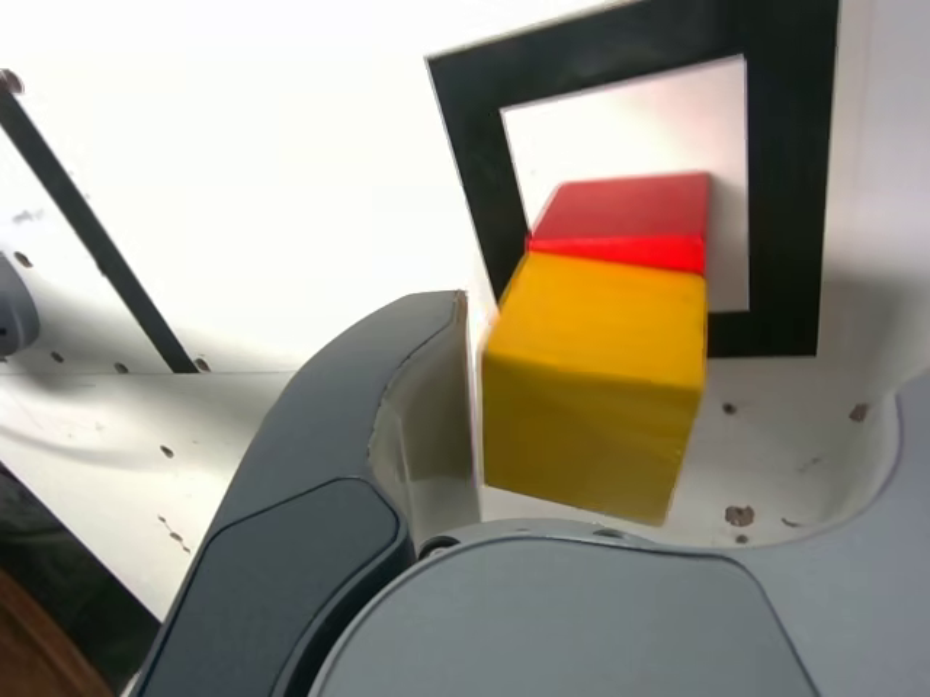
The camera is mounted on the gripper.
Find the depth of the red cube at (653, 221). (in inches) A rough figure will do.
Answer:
Roughly 5 inches.
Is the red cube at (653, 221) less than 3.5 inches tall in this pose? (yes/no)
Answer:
Yes
